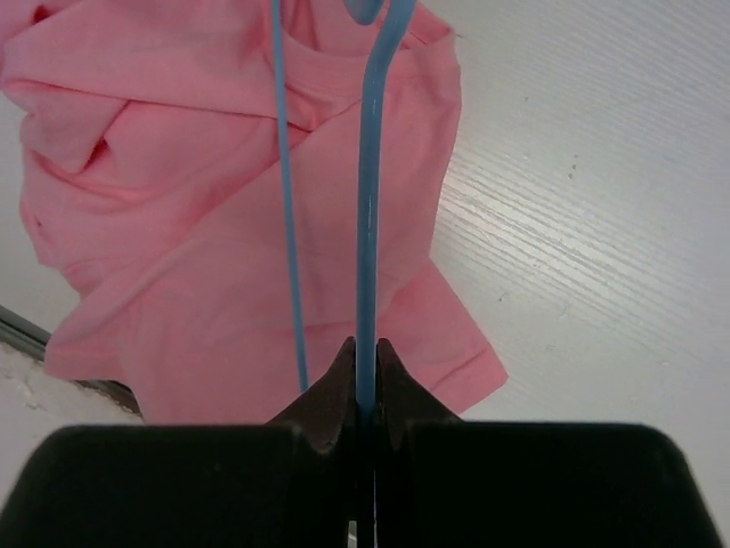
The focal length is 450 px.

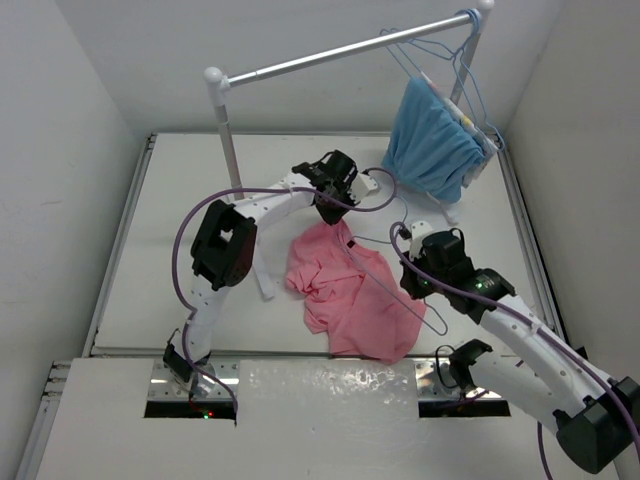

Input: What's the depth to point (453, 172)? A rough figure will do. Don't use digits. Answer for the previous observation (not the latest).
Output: Twenty-four centimetres.
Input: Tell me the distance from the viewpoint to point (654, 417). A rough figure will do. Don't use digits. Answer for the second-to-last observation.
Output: Twenty-five centimetres.
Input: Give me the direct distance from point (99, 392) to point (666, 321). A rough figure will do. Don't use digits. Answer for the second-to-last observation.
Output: Thirty-four centimetres.
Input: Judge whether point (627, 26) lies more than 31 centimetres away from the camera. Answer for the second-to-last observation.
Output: No.
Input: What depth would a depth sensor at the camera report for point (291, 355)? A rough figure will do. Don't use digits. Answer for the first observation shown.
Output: Twenty-five centimetres.
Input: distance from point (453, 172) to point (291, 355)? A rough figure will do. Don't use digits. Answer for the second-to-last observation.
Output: Thirteen centimetres.
